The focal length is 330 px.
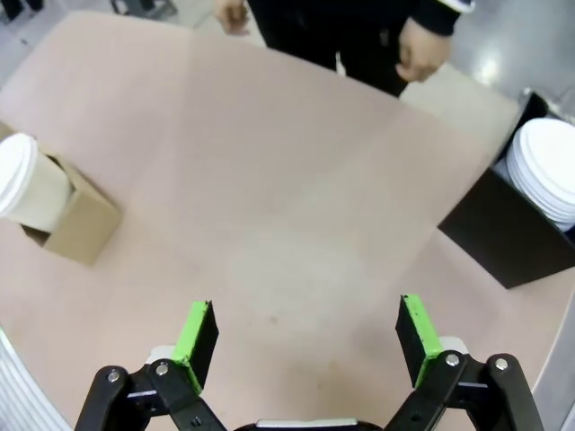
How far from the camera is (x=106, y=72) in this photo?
1.614ft

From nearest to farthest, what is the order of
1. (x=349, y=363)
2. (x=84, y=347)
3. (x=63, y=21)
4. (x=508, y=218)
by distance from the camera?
(x=508, y=218), (x=349, y=363), (x=84, y=347), (x=63, y=21)

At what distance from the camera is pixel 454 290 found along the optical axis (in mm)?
304

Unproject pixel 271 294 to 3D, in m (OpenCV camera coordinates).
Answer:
(-0.017, 0.073, 0.331)

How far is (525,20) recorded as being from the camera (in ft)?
4.646

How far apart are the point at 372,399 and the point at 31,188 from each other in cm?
39.2

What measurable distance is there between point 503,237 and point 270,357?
249mm

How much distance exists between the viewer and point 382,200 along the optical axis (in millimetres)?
345

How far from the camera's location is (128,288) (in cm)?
35.5

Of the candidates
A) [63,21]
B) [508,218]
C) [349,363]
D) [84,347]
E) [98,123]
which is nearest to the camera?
[508,218]

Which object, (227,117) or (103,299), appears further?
(227,117)

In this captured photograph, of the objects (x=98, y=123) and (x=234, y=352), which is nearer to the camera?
(x=234, y=352)

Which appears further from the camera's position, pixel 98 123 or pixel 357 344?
pixel 98 123

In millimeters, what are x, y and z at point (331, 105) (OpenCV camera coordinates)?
(54, -148, 393)

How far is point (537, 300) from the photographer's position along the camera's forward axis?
283 millimetres

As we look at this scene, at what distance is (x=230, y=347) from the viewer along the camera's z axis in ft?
1.048

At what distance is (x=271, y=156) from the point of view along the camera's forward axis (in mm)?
381

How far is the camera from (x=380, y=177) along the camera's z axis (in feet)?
1.161

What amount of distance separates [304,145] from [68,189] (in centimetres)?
27.7

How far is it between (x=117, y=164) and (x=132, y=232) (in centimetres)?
11.1

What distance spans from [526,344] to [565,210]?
6.95 inches

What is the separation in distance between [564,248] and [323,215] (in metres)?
0.240

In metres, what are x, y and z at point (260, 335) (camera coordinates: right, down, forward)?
(-0.028, 0.115, 0.319)
